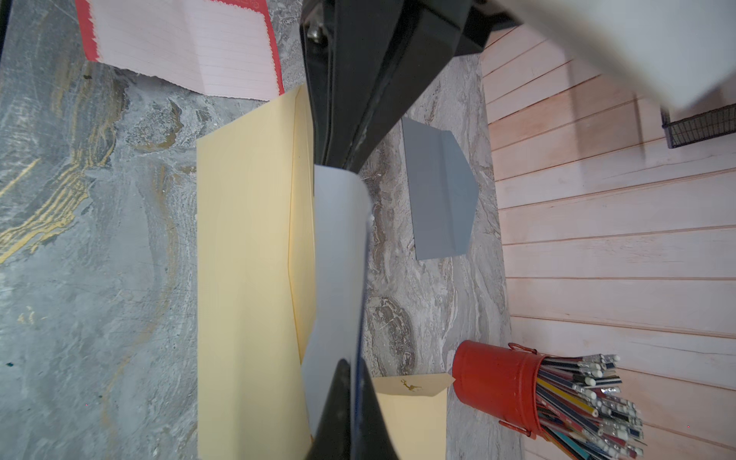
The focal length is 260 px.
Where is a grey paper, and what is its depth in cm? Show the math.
Location: (443, 186)
Edges: (437, 129), (450, 256)
Apparent size = √((450 - 437)² + (256 - 129)²) = 128 px
Actual size ≈ 21.9 cm
Distance from the camera = focal length · actual size / apparent size = 260 · 21.9 / 128 = 44.5 cm
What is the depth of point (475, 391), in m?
0.386
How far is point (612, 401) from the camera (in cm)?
28.2
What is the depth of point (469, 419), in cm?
42.0
